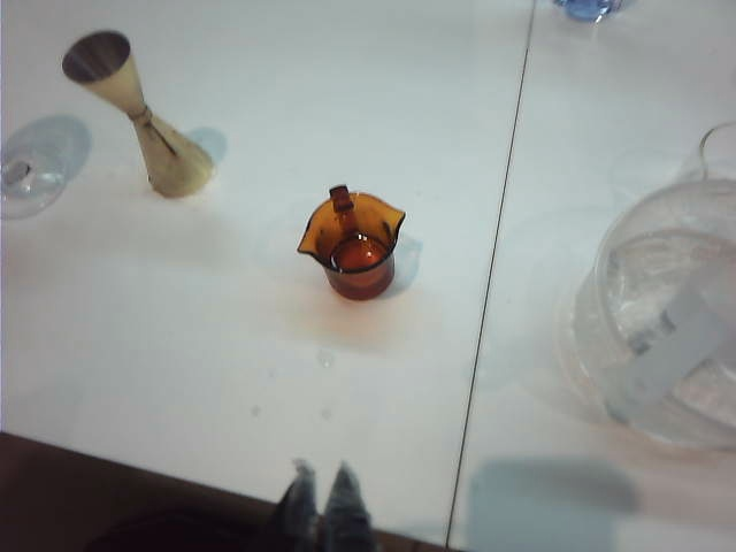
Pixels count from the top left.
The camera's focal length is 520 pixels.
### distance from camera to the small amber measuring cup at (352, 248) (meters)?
0.384 m

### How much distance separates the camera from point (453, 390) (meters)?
0.345 m

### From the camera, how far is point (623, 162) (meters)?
0.407 m

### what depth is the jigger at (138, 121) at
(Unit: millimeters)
368 mm

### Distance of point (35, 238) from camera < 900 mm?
Yep

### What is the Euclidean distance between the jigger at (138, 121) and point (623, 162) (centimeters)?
36.1 cm

